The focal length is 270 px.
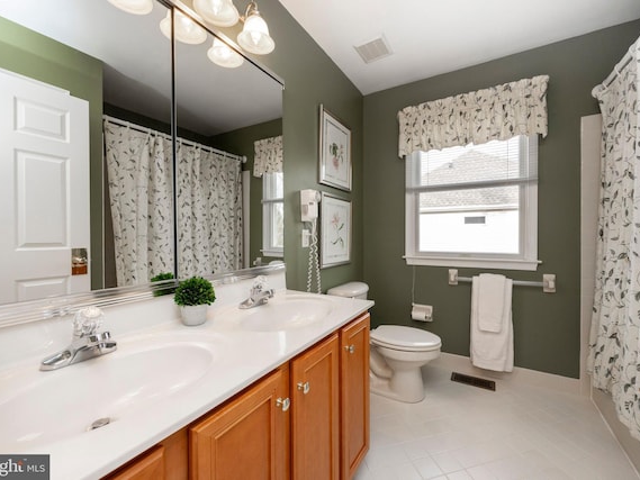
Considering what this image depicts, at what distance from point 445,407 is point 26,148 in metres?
2.40

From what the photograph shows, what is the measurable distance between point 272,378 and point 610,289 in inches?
77.7

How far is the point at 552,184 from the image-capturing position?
194 centimetres

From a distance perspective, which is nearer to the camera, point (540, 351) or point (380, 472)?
point (380, 472)

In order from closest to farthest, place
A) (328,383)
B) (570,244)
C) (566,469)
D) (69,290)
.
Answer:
(69,290)
(328,383)
(566,469)
(570,244)

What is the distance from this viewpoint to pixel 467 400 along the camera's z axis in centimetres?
190

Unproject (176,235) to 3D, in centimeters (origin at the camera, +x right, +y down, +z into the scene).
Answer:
(-59, -2, 117)

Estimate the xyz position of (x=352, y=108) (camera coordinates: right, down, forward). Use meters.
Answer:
(0.30, -1.19, 2.48)

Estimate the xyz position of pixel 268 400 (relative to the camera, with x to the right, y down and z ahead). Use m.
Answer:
(-0.14, 0.44, 0.76)

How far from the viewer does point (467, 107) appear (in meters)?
2.15

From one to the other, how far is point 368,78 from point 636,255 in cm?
216

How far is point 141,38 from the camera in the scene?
1048 millimetres

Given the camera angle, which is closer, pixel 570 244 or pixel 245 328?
pixel 245 328

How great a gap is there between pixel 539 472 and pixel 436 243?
1543mm

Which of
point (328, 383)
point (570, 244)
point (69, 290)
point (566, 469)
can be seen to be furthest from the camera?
point (570, 244)

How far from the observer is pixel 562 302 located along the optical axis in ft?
6.31

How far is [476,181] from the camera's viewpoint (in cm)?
218

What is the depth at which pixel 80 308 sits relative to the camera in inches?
33.3

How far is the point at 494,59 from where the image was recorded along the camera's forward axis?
2.09 metres

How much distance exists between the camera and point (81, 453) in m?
0.43

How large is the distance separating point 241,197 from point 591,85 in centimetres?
246

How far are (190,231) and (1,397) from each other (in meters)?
0.73
